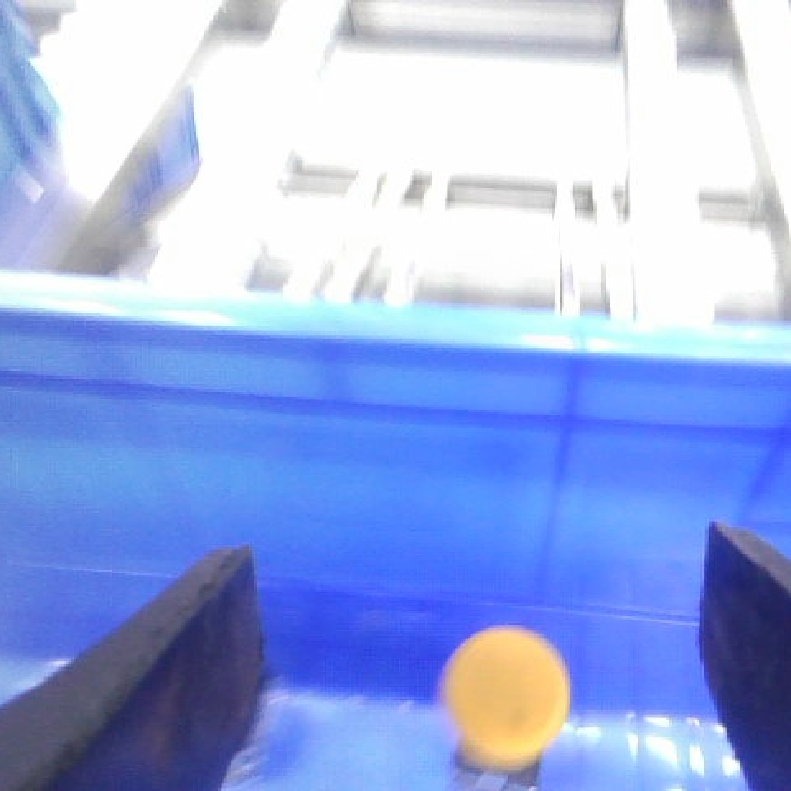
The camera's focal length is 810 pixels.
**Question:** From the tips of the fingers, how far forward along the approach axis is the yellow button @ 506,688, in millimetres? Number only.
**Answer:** 100

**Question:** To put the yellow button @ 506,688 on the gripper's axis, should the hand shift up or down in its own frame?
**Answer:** down

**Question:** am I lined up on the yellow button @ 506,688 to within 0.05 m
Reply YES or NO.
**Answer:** NO.

